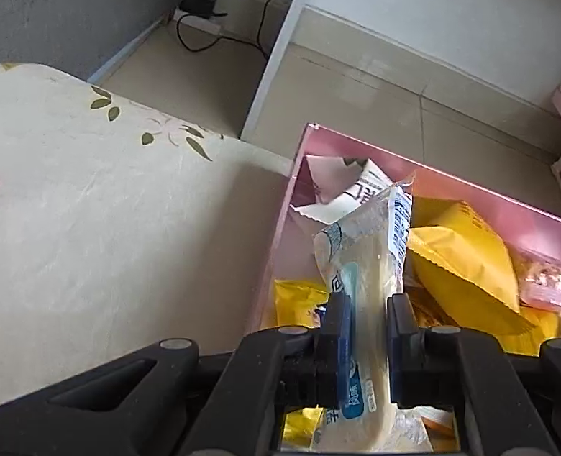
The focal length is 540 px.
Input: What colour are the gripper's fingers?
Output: Black
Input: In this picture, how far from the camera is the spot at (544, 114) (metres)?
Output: 1.163 m
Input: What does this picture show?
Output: A black gripper holds a clear, pale packet over a pink box of wrapped items, beside a surface with a cream floral covering.
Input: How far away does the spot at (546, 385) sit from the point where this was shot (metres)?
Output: 0.083 m
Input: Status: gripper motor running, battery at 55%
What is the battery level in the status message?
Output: 55%
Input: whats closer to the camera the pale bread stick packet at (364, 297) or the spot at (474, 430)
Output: the spot at (474, 430)
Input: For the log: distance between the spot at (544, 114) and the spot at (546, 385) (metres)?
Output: 1.266 m
